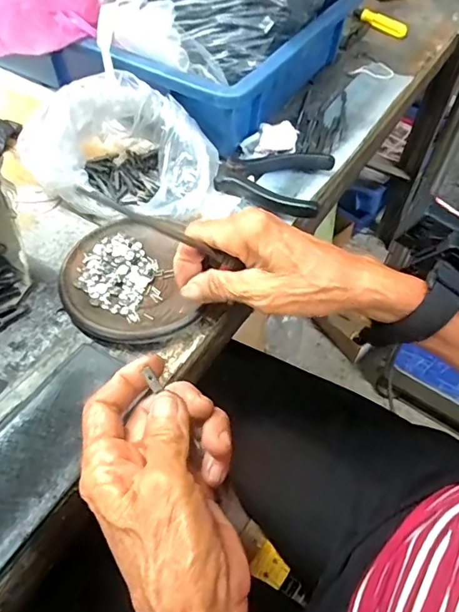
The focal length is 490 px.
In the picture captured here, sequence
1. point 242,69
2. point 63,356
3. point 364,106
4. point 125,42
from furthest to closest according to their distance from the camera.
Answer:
point 364,106 > point 242,69 > point 125,42 > point 63,356

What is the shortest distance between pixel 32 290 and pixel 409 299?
261 millimetres

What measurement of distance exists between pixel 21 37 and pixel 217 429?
1.234 ft

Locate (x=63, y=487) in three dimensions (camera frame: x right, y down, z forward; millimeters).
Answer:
(-89, 98, 262)

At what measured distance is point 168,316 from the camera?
335 millimetres

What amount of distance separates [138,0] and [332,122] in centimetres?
21.1

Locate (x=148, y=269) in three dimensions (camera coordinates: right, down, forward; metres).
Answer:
(-0.061, -0.028, 0.368)

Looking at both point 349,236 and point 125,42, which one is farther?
point 349,236

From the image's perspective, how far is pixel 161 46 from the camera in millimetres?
430

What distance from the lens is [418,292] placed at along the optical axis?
0.28m

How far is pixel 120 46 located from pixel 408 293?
12.58 inches

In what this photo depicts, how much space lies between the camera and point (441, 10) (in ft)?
2.18

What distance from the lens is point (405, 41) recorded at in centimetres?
62.4

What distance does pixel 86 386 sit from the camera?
302 millimetres

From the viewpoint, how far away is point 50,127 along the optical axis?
38.1 cm

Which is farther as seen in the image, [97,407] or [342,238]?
[342,238]

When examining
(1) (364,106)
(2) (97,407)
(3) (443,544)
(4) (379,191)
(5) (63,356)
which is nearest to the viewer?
(2) (97,407)

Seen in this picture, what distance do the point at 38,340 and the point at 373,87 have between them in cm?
44.4

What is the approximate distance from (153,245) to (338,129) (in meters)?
0.23

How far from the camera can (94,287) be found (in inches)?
13.78

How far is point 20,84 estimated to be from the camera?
530 millimetres

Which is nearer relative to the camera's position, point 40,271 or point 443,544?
point 443,544

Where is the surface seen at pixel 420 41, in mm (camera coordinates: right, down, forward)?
(246, -340, 625)
